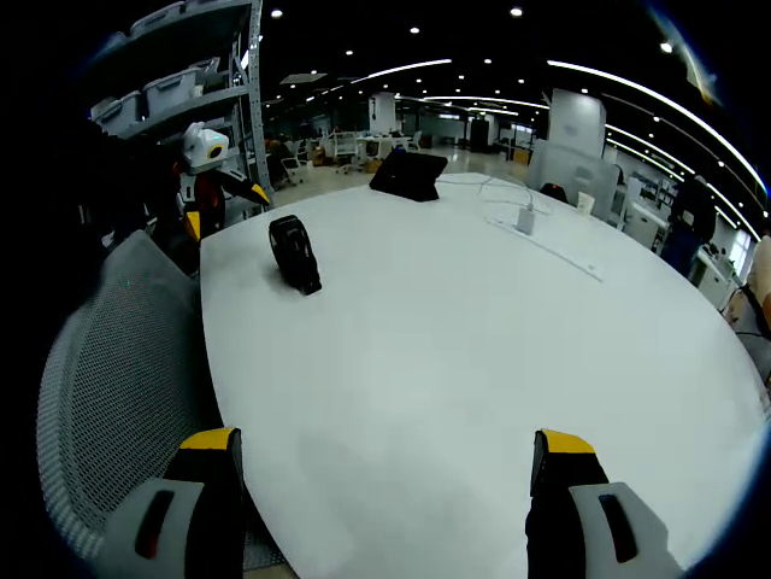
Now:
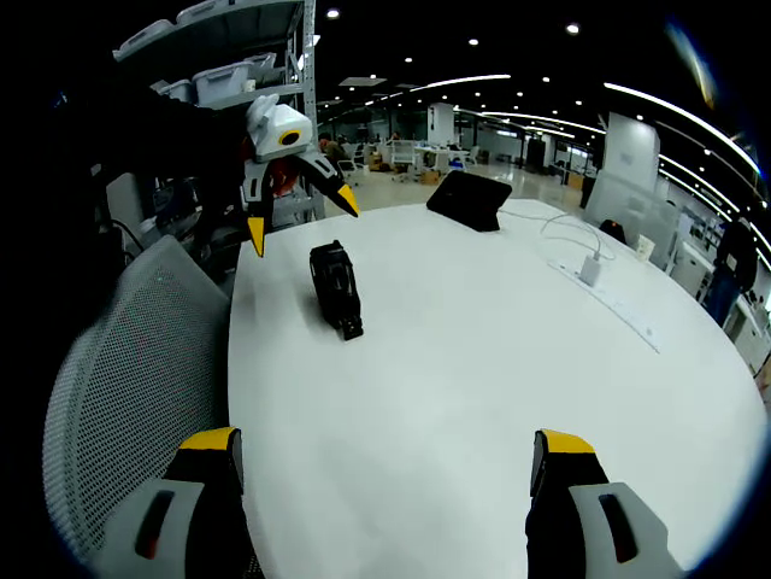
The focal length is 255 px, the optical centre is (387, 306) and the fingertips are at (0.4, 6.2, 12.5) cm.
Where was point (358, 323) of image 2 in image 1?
[316, 279]
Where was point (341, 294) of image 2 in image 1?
[299, 256]
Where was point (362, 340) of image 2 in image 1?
[321, 295]
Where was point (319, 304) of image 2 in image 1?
[280, 270]
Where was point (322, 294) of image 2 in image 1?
[282, 260]
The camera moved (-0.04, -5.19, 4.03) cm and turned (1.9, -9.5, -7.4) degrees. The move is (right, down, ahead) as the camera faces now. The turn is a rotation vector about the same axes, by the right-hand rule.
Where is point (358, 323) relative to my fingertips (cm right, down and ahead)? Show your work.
In image 1: (316, 279)
Lens distortion: small
Corrected for the turn = (316, 279) rotated by (-1.9, 9.5, 7.4) degrees = (363, 282)
Shift in y = 282 - 323 = -41 px
Pixels from centre = 282 - 306 = -24 px
Depth = (focal length × move down - pixels from centre × move ahead) / shift = (255 × (-5.19) - (-24) × 4.03) / (-41) = (-1323.45 - (-96.72)) / (-41) = -1226.73 / (-41) = 29.9 cm
Right of the camera = (x - centre x) × depth / focal length = (358 - 387) × 29.9 / 255 = -3.4 cm
Down from the camera = (y - centre y) × depth / focal length = (323 - 306) × 29.9 / 255 = 2.0 cm
Offset = (right, down, depth) - fingertips = (-3.4, 2.0, 29.9) - (0.4, 6.2, 12.5) = (-3.8, -4.2, 17.4) cm
Between the fingers? no
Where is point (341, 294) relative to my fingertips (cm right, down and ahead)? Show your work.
In image 1: (299, 256)
Lens distortion: too large to triangulate
Estimated depth ≈ 28.8 cm
Right of the camera = (x - centre x) × depth / focal length = (341 - 387) × 28.8 / 255 = -5.2 cm
Down from the camera = (y - centre y) × depth / focal length = (294 - 306) × 28.8 / 255 = -1.4 cm
Offset = (right, down, depth) - fingertips = (-5.2, -1.4, 28.8) - (0.4, 6.2, 12.5) = (-5.6, -7.6, 16.3) cm
Between the fingers? no
